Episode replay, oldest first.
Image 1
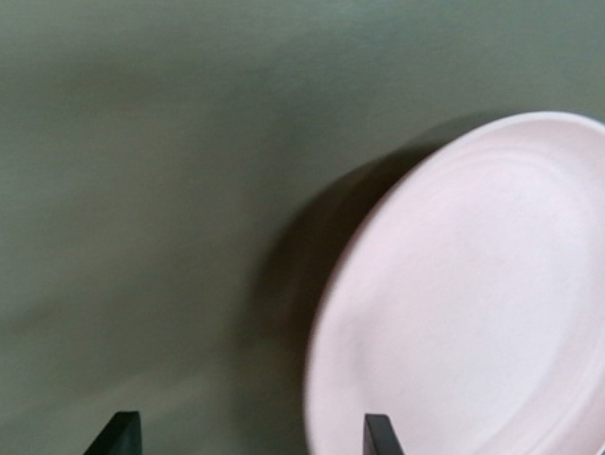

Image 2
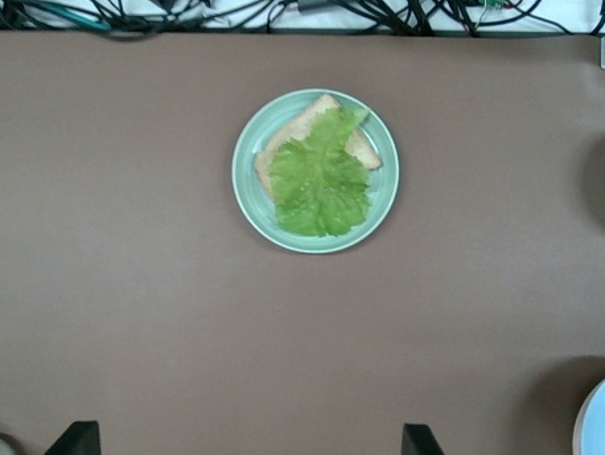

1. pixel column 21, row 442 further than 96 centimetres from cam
Nope.
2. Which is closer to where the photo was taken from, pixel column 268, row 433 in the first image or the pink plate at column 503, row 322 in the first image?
In the comparison between pixel column 268, row 433 in the first image and the pink plate at column 503, row 322 in the first image, the closer to the camera is pixel column 268, row 433 in the first image.
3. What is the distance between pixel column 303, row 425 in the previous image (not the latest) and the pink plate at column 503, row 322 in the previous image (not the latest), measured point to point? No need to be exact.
A string stretched from pixel column 303, row 425 in the previous image (not the latest) to the pink plate at column 503, row 322 in the previous image (not the latest) would measure 11 centimetres.
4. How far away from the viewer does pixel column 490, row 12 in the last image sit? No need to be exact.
Along the camera's viewing axis, pixel column 490, row 12 in the last image is 66 centimetres out.
